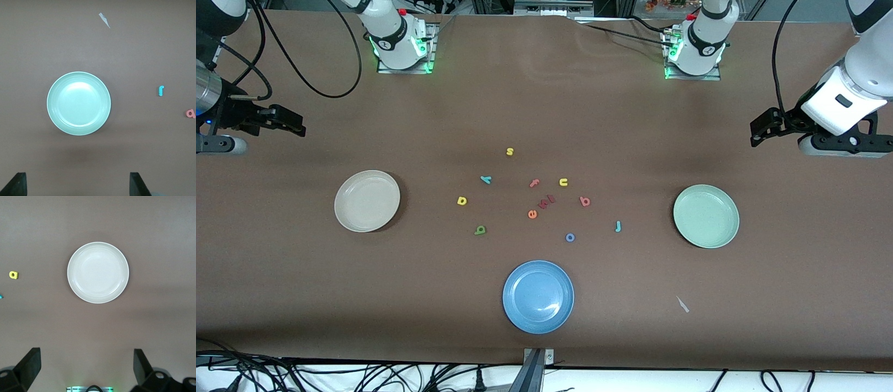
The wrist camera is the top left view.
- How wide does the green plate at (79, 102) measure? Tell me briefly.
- Looks like 19.8 cm.
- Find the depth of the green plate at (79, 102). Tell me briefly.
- 55.6 cm from the camera.
